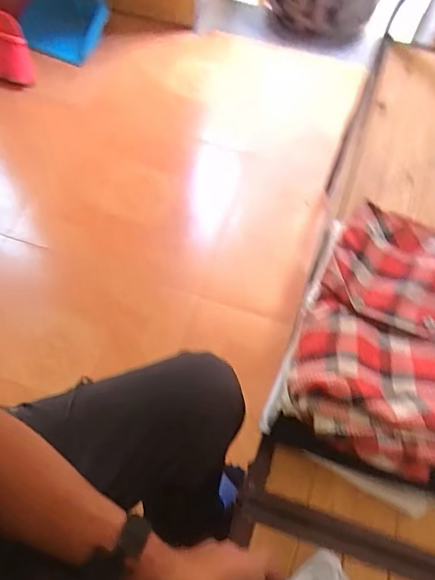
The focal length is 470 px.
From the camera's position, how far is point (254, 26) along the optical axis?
72.07 inches

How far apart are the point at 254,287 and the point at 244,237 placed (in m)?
0.182

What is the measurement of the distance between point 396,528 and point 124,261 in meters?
0.895

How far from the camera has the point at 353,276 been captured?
0.576m

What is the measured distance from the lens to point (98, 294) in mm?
1146

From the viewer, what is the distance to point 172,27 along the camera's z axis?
1835 millimetres

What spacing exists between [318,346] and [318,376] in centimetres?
3.7

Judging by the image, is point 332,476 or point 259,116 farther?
point 259,116

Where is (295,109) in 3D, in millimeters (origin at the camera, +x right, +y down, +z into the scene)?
(229, -532, 1591)

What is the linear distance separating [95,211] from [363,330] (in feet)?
3.048

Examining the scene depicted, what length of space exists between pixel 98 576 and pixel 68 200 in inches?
42.70

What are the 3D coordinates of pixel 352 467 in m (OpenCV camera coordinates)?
(0.150, 0.201, 0.505)

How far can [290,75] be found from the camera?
1650 mm

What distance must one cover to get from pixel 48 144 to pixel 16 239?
392mm

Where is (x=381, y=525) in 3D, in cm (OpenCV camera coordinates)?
(18.3, 26.5, 49.7)

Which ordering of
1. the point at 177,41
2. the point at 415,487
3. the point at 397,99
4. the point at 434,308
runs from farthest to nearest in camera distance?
the point at 177,41 → the point at 397,99 → the point at 434,308 → the point at 415,487

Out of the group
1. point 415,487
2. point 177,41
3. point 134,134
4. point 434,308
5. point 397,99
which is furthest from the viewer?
point 177,41

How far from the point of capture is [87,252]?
121.0 centimetres

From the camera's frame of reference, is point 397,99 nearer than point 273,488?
No

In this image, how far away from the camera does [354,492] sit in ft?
1.670

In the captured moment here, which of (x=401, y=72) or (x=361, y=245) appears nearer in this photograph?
(x=361, y=245)

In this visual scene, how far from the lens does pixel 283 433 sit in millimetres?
514

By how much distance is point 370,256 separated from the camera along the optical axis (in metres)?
0.592
